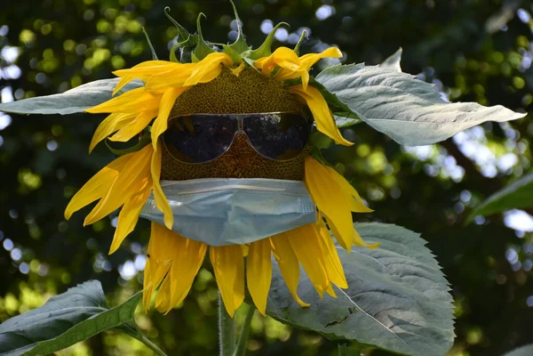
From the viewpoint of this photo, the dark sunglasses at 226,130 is 111.0 cm away.
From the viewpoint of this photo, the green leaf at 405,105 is 107.7 cm away.
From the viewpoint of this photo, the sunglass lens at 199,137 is 110.8 cm away.
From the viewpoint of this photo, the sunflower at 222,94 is 110.1 cm away.
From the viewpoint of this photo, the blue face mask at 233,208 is 108.7 cm away.
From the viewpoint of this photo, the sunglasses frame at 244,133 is 110.8 cm away.
